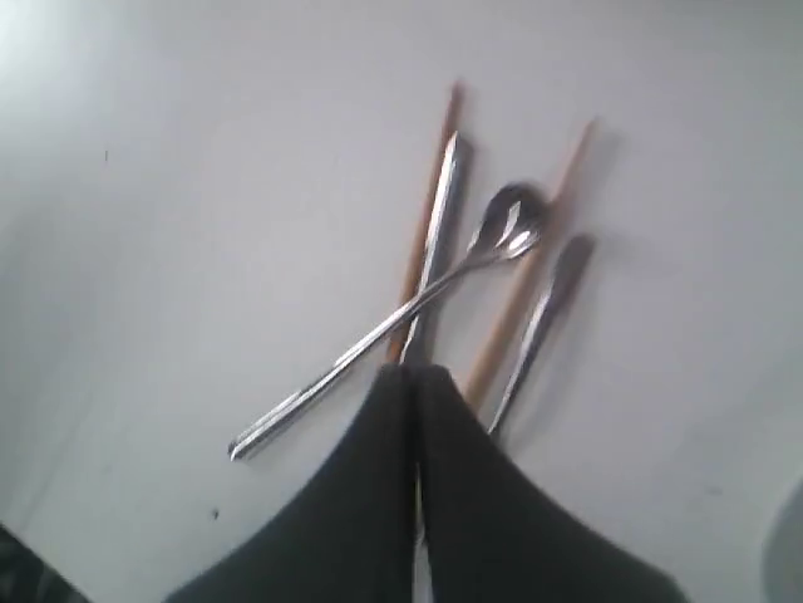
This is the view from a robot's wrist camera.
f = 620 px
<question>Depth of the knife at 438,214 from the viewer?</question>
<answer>That's 11.4 inches.</answer>
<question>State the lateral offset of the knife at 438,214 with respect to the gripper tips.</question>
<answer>Should be 0.7 inches right.</answer>
